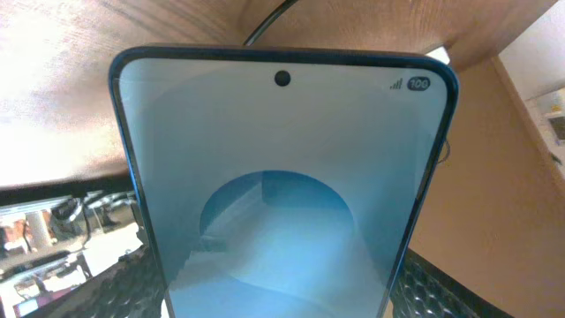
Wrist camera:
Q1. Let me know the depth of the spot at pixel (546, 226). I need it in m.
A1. ~0.753 m.

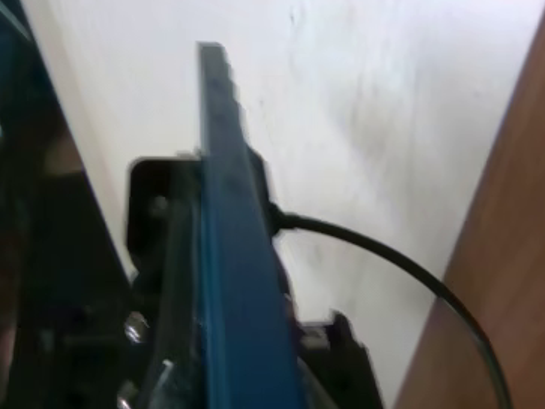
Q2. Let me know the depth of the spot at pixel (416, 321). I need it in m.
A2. ~0.717 m.

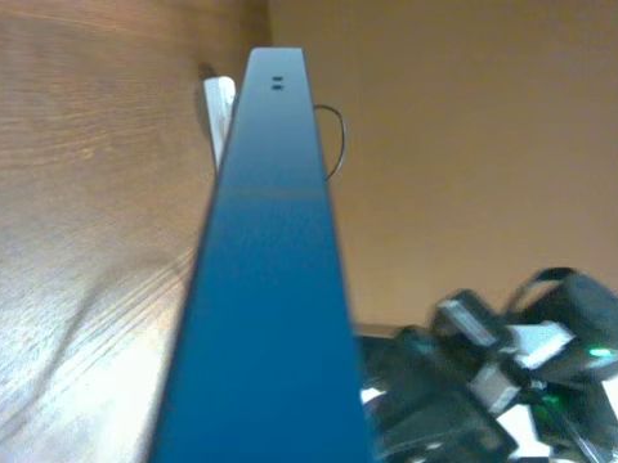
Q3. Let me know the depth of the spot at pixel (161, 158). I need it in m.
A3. ~0.452 m.

